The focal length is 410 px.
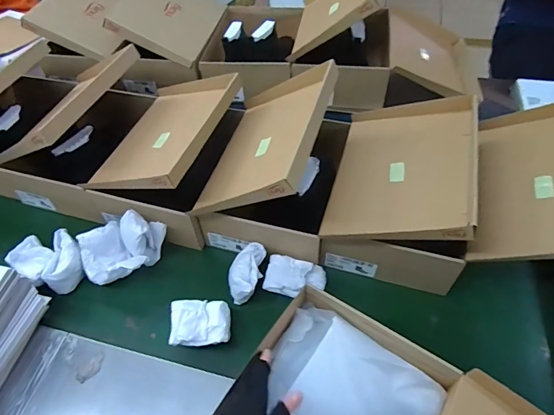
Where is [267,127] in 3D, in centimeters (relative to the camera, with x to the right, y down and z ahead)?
(-2.0, -16.9, 85.3)

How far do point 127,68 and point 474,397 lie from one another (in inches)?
35.84

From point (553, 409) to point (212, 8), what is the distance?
4.320 ft

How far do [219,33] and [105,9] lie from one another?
0.36 metres

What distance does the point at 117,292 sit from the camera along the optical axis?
0.91 metres

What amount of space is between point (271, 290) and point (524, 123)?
1.997 feet

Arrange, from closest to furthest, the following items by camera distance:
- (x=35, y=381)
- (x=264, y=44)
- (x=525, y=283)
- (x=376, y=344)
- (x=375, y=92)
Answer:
1. (x=376, y=344)
2. (x=35, y=381)
3. (x=525, y=283)
4. (x=375, y=92)
5. (x=264, y=44)

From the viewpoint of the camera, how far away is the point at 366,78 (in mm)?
1065

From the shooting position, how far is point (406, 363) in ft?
2.03

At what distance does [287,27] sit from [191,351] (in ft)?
3.56

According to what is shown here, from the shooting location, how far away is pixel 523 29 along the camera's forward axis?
56.54 inches

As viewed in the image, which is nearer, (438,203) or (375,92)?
(438,203)

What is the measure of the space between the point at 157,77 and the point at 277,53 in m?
0.42

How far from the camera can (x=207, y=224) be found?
841mm

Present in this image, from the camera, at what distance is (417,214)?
2.636 ft

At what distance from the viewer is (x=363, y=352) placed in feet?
2.04

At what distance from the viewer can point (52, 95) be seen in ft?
3.38

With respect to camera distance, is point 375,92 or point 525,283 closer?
point 525,283

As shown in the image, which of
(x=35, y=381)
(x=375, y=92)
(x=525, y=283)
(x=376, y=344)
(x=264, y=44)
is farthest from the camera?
(x=264, y=44)

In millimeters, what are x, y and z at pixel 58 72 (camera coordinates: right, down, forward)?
(-685, -423, 1228)

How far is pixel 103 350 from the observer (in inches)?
28.61

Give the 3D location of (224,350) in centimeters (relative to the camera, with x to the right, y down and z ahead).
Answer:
(-10.3, 27.5, 78.4)

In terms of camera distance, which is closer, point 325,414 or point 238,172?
point 325,414
